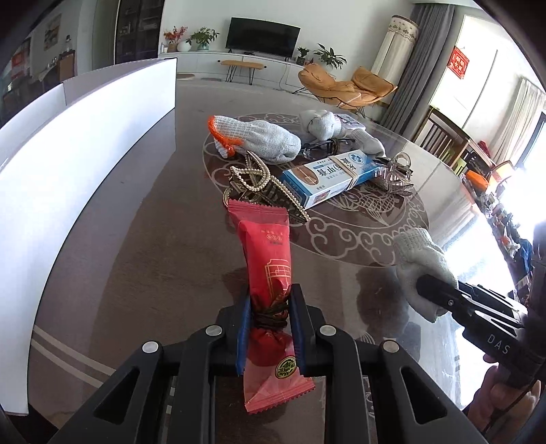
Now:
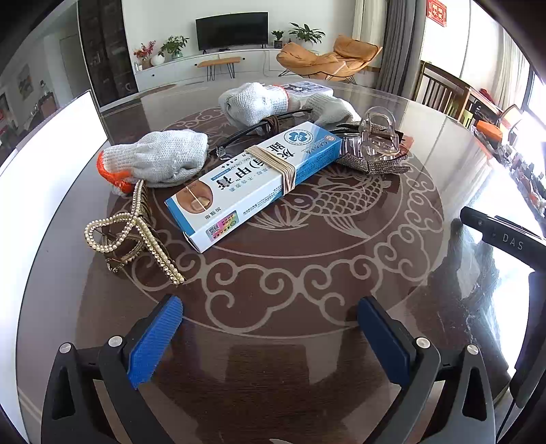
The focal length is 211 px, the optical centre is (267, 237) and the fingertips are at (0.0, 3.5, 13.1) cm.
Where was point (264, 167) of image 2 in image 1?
[342, 171]
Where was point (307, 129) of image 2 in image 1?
[360, 155]
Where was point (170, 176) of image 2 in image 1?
[274, 157]
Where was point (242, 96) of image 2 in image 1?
[324, 120]
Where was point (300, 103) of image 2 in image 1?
[346, 132]
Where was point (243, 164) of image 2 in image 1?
[329, 165]
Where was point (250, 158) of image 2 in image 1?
[333, 163]
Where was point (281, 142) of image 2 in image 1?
[347, 159]
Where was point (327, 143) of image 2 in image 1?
[372, 167]
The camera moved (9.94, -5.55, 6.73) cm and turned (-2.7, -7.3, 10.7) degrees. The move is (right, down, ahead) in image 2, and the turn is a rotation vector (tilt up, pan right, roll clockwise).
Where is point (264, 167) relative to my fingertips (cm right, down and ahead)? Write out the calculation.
In image 1: (342, 171)
Lens distortion: too large to triangulate
Estimated depth ~ 14.0 cm
Right of the camera ~ -0.2 cm
Down from the camera ~ -4.8 cm
From the fingertips = (right, down, depth) - fingertips = (-0.2, -4.8, 14.0) - (0.0, 3.5, 13.1) = (-0.2, -8.3, 0.9) cm
Between the fingers? no
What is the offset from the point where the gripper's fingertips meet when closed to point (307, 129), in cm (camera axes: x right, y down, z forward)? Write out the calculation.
In image 1: (360, 155)
Lens distortion: too large to triangulate
Estimated depth ~ 16.3 cm
Right of the camera ~ 3.5 cm
Down from the camera ~ -9.3 cm
From the fingertips = (right, down, depth) - fingertips = (3.5, -9.3, 16.3) - (0.0, 3.5, 13.1) = (3.5, -12.8, 3.2) cm
Between the fingers? no
